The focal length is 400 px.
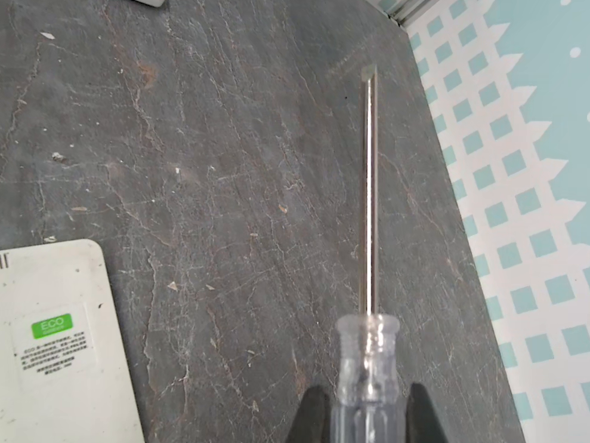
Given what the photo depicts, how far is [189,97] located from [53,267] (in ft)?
0.520

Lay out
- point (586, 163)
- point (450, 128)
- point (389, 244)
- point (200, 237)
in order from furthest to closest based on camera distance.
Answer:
point (450, 128), point (586, 163), point (389, 244), point (200, 237)

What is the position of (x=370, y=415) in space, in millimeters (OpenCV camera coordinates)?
(15, 34, 78)

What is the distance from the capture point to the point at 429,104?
680 millimetres

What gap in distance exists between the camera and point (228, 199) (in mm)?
319

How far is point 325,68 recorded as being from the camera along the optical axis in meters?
0.468

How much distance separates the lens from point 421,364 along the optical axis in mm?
392

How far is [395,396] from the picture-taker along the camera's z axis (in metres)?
0.081

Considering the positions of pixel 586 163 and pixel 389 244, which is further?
pixel 586 163

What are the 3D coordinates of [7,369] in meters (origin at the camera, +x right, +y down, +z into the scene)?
(-0.117, 0.057, 0.199)

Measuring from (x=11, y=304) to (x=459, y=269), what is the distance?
1.492 ft

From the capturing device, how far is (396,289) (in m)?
0.409

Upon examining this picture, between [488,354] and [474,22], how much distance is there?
19.83 inches

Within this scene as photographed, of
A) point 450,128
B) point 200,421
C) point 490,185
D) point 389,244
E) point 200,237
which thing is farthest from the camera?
point 450,128

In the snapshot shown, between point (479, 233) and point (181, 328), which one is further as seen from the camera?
point (479, 233)

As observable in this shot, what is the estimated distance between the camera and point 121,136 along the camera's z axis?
284 millimetres

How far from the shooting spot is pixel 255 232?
0.324m

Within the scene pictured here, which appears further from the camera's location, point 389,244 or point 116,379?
point 389,244

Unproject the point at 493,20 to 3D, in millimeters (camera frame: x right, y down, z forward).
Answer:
(330, -314, 601)

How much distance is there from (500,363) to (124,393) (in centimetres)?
44.2

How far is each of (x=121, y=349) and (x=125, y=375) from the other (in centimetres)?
1.2

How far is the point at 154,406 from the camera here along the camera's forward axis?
0.244 meters

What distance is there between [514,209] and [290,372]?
41.9cm
